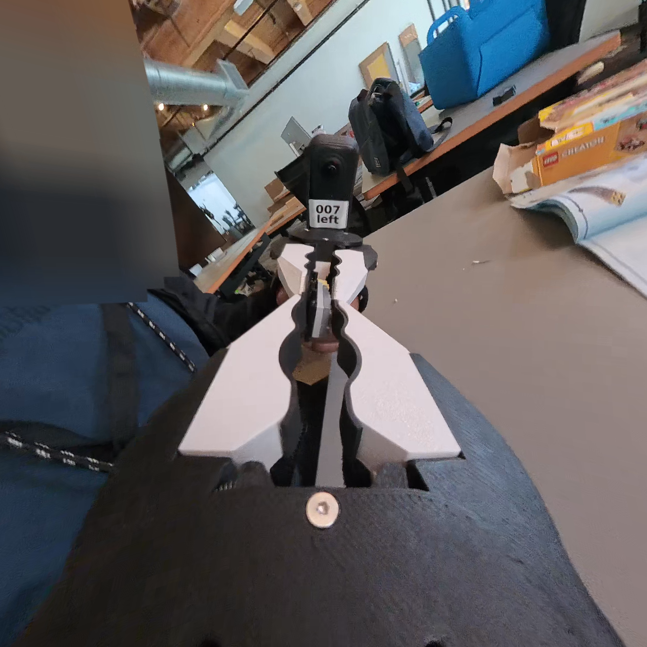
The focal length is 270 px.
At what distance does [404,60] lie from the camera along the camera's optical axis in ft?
15.89

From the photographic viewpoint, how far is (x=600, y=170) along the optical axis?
33.1cm

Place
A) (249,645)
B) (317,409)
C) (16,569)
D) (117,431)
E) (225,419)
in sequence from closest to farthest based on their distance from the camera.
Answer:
(249,645) < (225,419) < (16,569) < (117,431) < (317,409)

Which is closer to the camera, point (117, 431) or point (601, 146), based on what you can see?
point (117, 431)

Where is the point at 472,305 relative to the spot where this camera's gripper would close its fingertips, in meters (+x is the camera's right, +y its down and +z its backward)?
(0.161, -0.005, -0.138)

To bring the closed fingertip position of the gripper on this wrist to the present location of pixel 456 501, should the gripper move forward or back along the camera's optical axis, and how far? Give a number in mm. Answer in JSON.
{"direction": "back", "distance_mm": 97}

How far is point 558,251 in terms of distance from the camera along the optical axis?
0.916 feet

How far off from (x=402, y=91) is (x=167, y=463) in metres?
1.09

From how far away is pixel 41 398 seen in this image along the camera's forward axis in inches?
6.19

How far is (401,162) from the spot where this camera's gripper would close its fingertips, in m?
1.00

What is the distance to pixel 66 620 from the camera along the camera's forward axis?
0.04m

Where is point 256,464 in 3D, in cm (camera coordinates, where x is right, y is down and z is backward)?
(-1.5, 3.1, -6.1)

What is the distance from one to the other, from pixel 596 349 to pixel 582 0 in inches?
54.12

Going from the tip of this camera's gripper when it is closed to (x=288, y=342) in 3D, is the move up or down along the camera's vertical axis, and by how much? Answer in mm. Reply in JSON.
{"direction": "down", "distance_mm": 22}

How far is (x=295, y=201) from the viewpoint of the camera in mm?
2954

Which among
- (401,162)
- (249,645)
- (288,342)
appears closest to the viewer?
(249,645)

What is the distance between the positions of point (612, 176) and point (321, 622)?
0.39 metres

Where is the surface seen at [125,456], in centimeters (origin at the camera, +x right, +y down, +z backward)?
(-4.5, 3.0, -6.2)

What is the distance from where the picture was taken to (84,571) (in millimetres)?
45

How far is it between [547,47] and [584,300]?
1.41 metres

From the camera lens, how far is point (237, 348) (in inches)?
3.75

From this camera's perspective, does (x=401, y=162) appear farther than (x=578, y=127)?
Yes

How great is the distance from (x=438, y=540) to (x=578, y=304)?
0.27m

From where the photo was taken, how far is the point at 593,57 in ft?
2.41

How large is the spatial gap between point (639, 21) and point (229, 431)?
4023mm

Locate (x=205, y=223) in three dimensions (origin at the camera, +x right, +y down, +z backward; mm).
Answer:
(-956, -803, -2190)

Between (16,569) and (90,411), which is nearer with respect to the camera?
(16,569)
